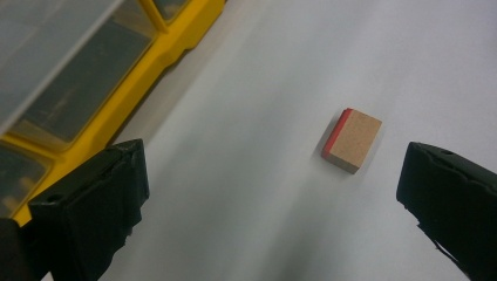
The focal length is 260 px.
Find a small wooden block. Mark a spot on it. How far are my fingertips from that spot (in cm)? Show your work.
Where the fingertips would meet: pixel (270, 157), depth ≈ 11.4 cm
Small wooden block: pixel (354, 131), depth ≈ 16.0 cm
Forward = object depth − fingertip depth = 16.0 − 11.4 = 4.6 cm
Right of the fingertips ≈ 5.7 cm
Down from the fingertips ≈ -1.3 cm
Distance = √(forward² + right² + down²) = √(4.6² + 5.7² + (-1.3)²) = 7.4 cm
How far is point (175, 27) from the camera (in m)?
0.203
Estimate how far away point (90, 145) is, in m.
0.176
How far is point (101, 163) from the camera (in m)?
0.071
